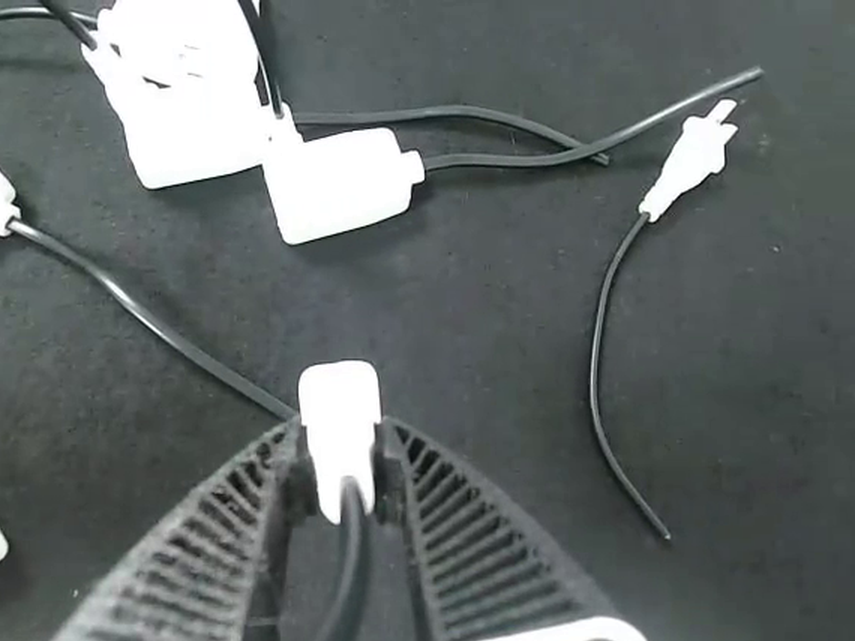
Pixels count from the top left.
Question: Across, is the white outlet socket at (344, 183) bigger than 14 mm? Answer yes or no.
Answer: Yes

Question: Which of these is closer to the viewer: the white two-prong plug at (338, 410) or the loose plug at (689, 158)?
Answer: The white two-prong plug

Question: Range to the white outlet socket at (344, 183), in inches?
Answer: 9.4 in

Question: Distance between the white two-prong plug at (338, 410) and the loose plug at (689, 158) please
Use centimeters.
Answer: 18.9 cm

